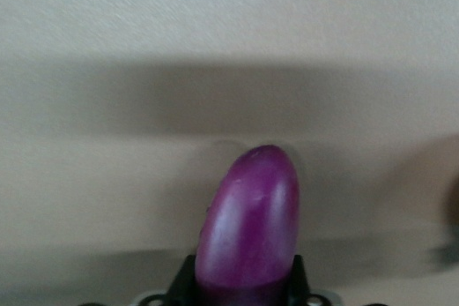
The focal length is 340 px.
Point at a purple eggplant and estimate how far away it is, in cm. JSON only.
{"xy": [250, 227], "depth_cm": 12.2}
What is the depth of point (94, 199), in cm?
14.1
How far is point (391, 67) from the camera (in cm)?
14.7
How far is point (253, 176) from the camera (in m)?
0.125
